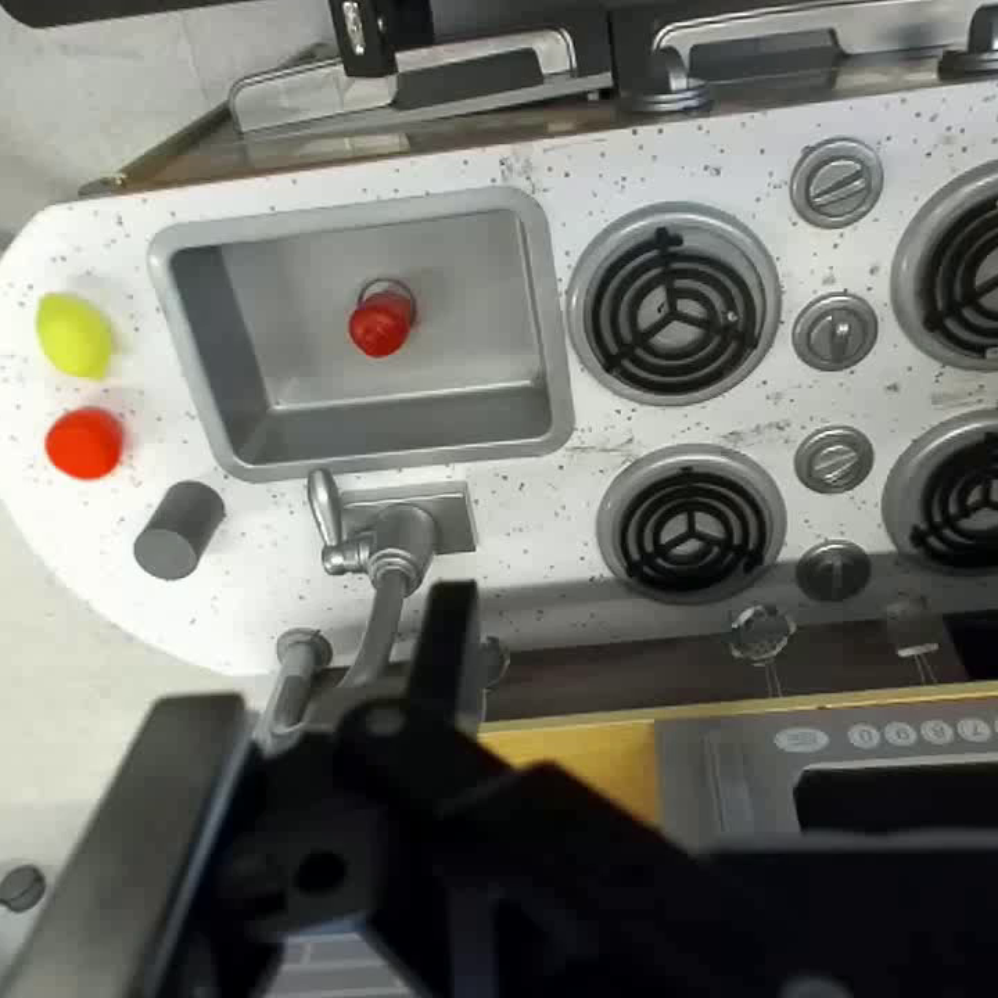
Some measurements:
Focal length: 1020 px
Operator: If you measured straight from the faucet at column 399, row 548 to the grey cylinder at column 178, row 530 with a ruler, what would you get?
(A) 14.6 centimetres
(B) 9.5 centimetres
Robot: A
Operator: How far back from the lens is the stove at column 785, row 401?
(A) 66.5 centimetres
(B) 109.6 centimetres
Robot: A
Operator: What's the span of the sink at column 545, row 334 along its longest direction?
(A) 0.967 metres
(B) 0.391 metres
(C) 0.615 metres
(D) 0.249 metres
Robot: D
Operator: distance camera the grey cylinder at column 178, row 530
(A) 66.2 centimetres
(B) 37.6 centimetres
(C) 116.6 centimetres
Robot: A
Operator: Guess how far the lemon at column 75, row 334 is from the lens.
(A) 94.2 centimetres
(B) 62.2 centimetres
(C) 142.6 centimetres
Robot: B
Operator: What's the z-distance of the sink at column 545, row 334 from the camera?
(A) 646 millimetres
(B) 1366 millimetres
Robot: A
